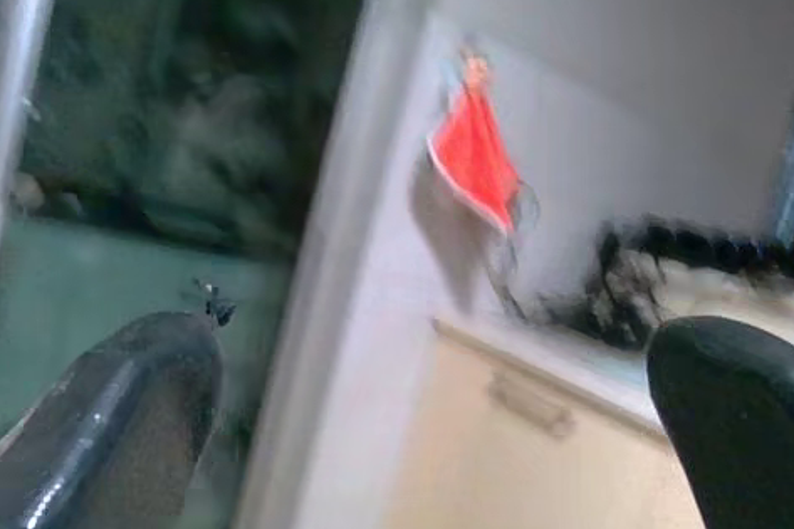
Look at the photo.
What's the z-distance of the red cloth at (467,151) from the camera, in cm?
116.9
